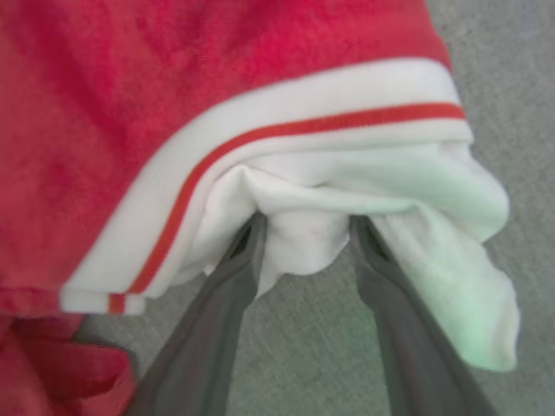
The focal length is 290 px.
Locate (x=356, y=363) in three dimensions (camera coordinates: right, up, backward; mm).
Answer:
(28, -55, -97)

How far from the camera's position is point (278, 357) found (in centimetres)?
9.7

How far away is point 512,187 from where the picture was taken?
3.59 inches

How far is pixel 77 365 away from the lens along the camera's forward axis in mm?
97

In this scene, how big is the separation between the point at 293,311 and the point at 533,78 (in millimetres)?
117

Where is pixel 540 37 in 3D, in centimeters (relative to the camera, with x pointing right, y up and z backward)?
(9.3, 6.0, -8.7)

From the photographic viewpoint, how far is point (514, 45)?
3.42 inches

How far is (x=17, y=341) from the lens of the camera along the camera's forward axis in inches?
3.58

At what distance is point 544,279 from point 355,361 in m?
0.08

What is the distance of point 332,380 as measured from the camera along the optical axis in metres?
0.10

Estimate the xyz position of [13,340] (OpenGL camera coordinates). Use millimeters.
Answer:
(-81, -40, -89)

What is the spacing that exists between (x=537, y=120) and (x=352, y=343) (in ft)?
0.34

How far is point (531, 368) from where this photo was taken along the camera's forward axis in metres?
0.10

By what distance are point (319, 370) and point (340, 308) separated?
0.94 inches

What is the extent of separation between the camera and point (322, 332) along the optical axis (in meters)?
0.10

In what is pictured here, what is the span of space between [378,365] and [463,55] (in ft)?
0.36

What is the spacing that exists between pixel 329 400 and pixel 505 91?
0.411 feet

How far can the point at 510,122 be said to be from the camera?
3.51 inches
